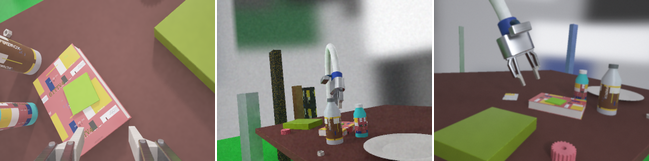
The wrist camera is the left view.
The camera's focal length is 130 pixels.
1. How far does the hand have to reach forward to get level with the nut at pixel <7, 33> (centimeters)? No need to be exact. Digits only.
23
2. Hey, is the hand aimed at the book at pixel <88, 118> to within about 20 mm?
nope
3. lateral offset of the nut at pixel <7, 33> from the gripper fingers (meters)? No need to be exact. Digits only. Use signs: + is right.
-0.27
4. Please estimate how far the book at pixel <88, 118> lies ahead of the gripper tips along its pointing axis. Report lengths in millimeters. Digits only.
76
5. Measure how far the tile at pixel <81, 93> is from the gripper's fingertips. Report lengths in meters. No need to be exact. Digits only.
0.10
